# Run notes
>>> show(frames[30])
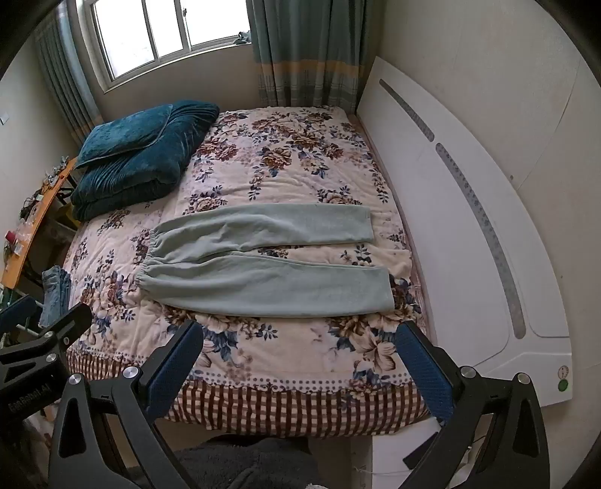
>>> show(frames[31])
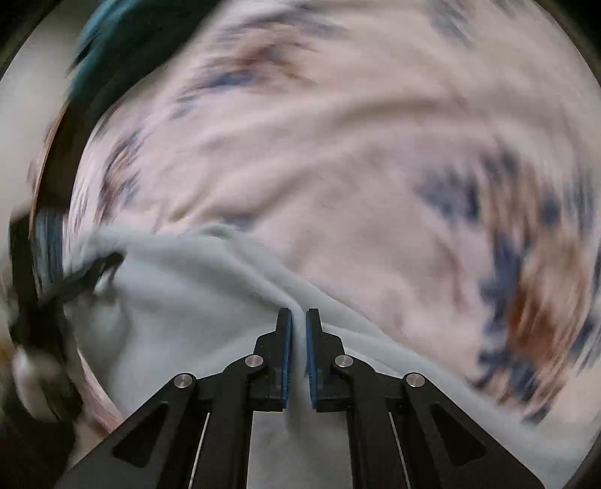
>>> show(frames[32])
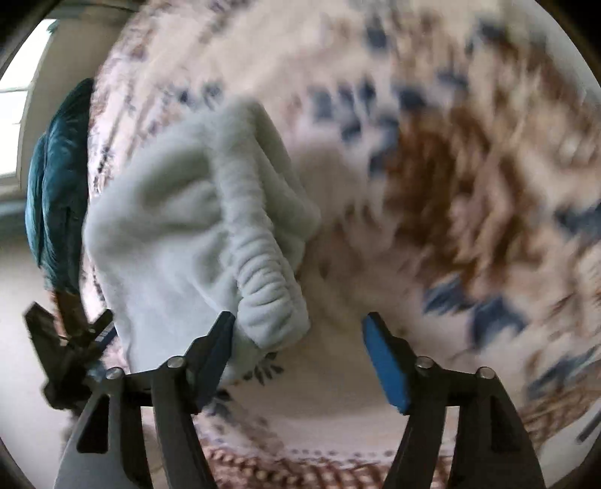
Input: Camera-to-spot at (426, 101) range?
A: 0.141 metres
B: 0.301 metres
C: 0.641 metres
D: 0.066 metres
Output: A
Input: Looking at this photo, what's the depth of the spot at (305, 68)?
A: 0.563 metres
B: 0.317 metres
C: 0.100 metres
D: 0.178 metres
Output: D
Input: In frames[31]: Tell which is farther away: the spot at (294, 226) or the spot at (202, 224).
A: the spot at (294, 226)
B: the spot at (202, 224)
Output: B
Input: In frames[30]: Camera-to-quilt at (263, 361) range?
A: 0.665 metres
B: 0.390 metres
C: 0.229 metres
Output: A
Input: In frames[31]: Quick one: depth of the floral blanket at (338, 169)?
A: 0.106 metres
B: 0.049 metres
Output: A
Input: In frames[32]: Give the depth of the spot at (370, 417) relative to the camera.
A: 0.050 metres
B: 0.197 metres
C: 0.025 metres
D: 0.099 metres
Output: B
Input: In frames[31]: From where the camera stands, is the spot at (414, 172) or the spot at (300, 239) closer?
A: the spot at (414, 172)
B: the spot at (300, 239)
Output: A
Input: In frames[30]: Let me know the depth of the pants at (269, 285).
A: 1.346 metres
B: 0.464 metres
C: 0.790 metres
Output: C
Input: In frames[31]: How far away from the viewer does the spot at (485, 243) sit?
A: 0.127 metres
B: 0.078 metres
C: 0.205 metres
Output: B
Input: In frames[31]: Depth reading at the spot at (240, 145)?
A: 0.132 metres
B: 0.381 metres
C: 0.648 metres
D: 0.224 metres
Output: A
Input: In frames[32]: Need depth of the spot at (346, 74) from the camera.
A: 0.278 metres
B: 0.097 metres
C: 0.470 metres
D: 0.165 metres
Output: D
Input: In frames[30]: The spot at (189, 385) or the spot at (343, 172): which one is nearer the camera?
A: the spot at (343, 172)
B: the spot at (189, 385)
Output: B
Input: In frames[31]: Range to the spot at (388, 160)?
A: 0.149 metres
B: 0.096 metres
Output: B
